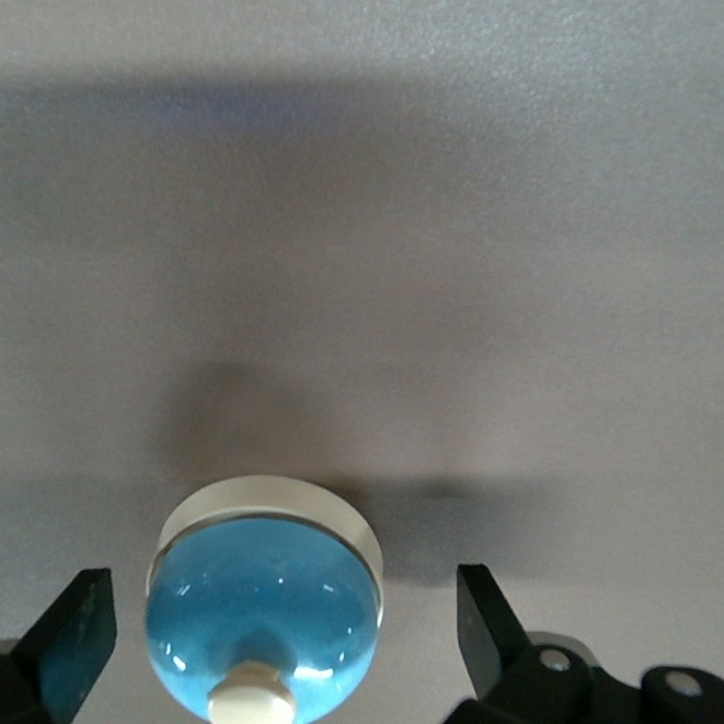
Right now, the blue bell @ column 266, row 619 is 37 mm from the gripper tips.
